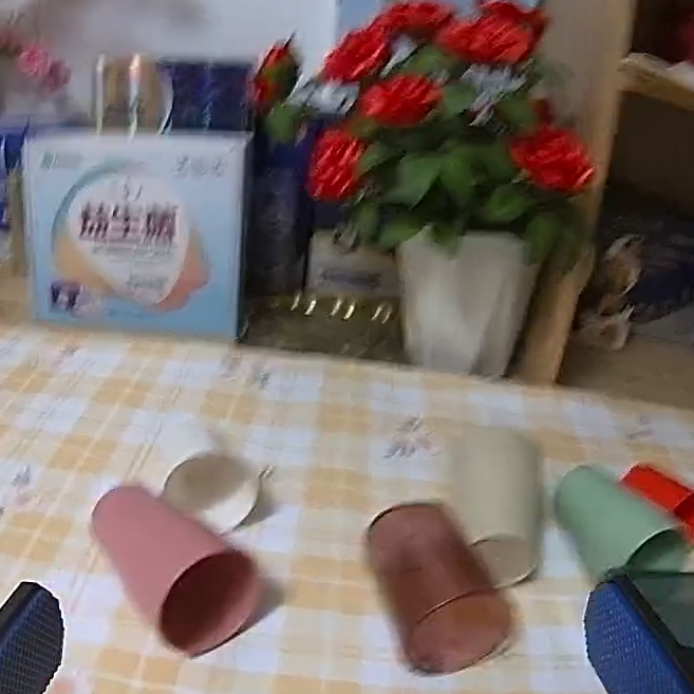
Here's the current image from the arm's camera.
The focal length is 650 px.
(1) Going by the picture, should the white pot at column 462, row 302 be shifted right or left to make it more off-centre? Return JSON.
Solution: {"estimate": "right"}
(2) If a tracker's offset is estimated x minus true x (rightward positive), and it put the estimate on the pink cup at column 180, row 545 when the truth was the brown cup at column 450, row 617, is the offset positive or negative? Return JSON.
Solution: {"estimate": "negative"}
(3) If a divider is placed between the pink cup at column 180, row 545 and the brown cup at column 450, row 617, on which side of it in the image does the brown cup at column 450, row 617 end up, left or right? Return JSON.
Solution: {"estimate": "right"}
